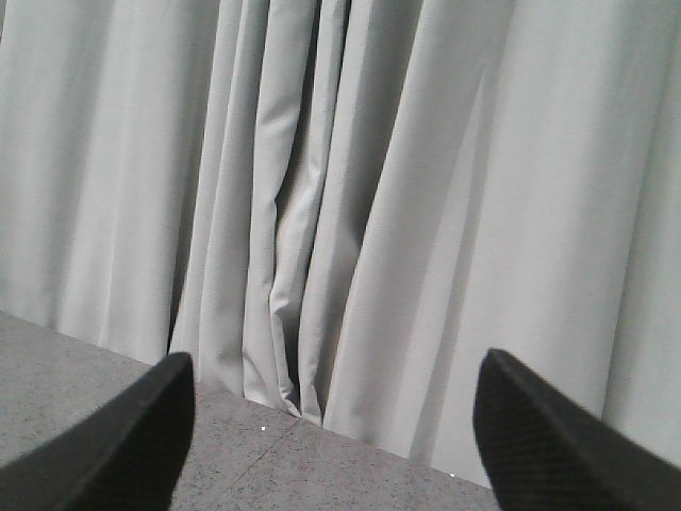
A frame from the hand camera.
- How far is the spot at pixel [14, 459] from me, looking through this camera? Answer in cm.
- 46.3 cm
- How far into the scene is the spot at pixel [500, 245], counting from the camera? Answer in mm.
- 555 mm
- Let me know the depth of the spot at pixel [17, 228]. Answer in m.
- 0.762 m
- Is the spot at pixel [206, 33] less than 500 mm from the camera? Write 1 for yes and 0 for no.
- 0
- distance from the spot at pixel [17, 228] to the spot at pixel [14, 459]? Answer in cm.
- 41.0 cm
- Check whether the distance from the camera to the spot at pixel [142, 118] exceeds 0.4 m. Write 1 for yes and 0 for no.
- 1
